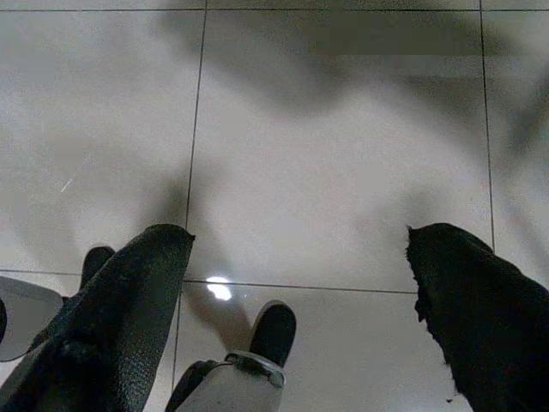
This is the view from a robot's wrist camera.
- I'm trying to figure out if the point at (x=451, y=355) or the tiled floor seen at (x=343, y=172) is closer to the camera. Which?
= point at (x=451, y=355)
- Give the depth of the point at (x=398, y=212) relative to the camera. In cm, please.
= 63.4
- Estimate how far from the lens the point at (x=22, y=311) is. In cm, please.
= 37.6
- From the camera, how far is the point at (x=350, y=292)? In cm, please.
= 61.3
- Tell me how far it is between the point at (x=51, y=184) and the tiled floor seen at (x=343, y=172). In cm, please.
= 57.0
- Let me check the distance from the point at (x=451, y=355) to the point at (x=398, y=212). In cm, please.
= 58.3
